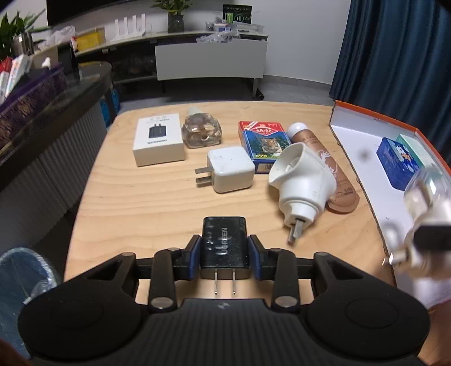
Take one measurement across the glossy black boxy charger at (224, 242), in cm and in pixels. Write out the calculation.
True span ≈ 4.7 cm
Edge pixels: (224, 216), (225, 279)
Span in pixels = √((225 − 224)² + (279 − 216)²) = 63 px
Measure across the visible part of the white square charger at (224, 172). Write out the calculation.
True span ≈ 4.6 cm
Edge pixels: (220, 148), (228, 192)
Span in pixels = √((228 − 220)² + (192 − 148)²) = 45 px
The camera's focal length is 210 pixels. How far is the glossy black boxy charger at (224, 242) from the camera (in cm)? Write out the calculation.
Distance from the camera = focal length × true span / span in pixels = 210 × 4.7 / 63 = 15.7 cm
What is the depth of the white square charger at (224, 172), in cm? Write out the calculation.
Distance from the camera = focal length × true span / span in pixels = 210 × 4.6 / 45 = 21.5 cm
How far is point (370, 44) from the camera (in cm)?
93.3
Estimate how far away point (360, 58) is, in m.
1.041
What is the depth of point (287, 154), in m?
0.189
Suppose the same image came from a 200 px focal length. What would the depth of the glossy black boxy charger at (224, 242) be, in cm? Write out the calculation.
Distance from the camera = focal length × true span / span in pixels = 200 × 4.7 / 63 = 14.9 cm
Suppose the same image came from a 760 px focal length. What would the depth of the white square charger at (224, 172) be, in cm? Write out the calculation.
Distance from the camera = focal length × true span / span in pixels = 760 × 4.6 / 45 = 77.7 cm
